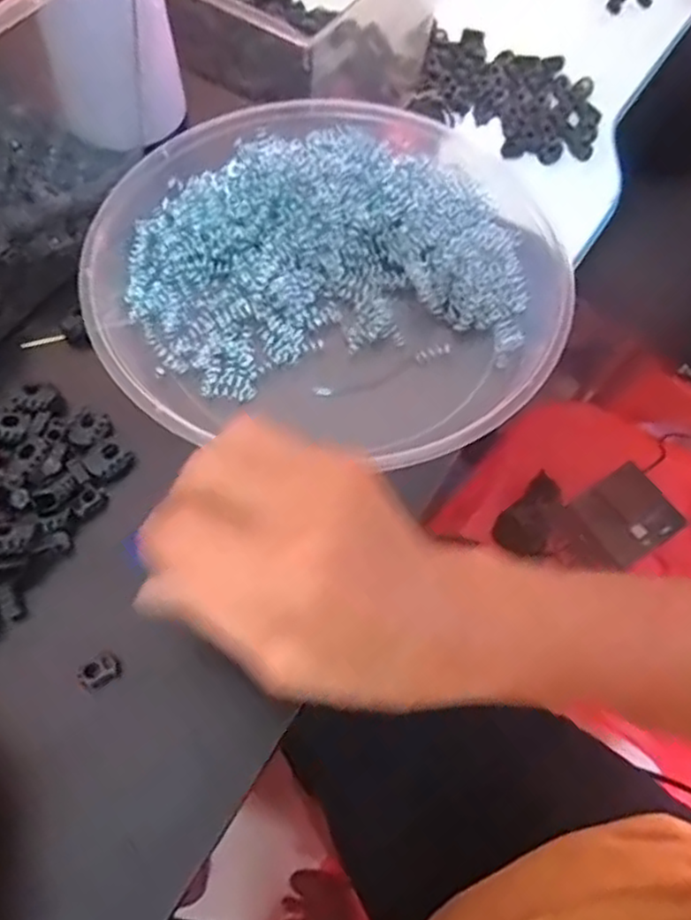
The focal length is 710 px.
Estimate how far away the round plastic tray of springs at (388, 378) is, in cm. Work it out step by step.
Opposite edges: (78, 284), (573, 284)
Real size: about 26.6 cm
Size in the image = 573 - 78 = 495 px
Depth = focal length * real size / size in the image = 710 * 26.6 / 495 = 38.2 cm
